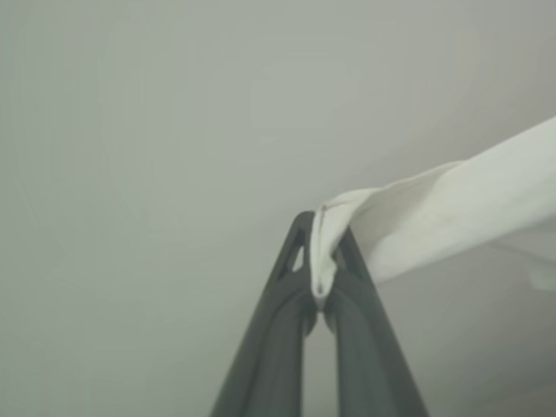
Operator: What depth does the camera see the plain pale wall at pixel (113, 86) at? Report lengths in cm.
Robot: About 40.9 centimetres.
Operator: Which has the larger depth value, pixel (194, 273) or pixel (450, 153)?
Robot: Pixel (194, 273).
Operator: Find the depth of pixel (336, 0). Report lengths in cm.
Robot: About 35.5 centimetres.
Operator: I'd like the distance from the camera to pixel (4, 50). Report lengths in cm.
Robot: About 39.9 centimetres.
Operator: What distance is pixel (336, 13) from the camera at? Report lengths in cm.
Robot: About 35.9 centimetres.
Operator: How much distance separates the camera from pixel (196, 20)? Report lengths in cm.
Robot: About 37.7 centimetres.
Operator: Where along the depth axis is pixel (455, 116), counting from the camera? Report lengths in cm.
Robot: About 38.5 centimetres.
